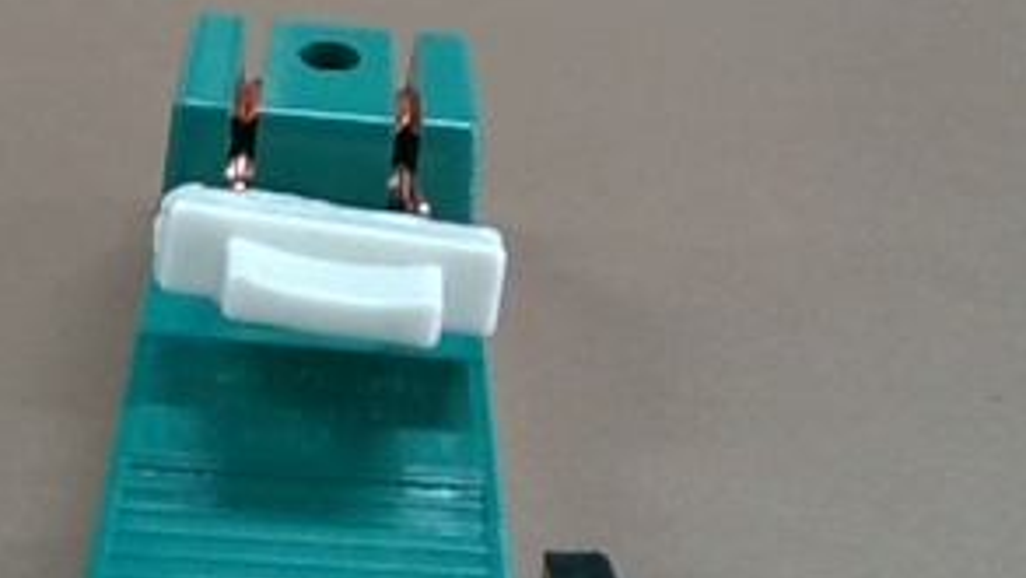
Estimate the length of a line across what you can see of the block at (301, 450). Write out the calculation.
Physical size ≈ 4.1 cm
Opposite edges: (112, 434), (499, 467)
Size in pixels = sqrt((499 - 112)^2 + (467 - 434)^2) = 388 px
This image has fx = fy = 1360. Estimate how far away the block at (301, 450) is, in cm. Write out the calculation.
Distance from the camera = focal length * physical size / size in pixels = 1360 * 4.1 / 388 = 14.4 cm
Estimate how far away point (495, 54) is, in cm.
29.1
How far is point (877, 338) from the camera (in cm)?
21.9
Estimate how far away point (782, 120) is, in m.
0.28
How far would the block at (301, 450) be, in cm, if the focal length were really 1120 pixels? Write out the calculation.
Distance from the camera = focal length * physical size / size in pixels = 1120 * 4.1 / 388 = 11.8 cm
